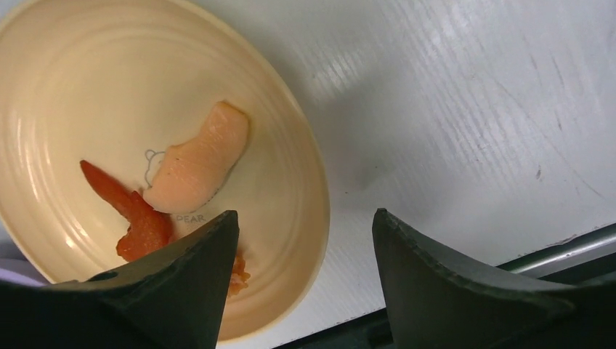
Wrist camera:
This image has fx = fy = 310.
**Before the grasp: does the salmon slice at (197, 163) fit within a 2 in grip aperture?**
Yes.

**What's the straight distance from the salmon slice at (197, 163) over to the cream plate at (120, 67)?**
2.6 in.

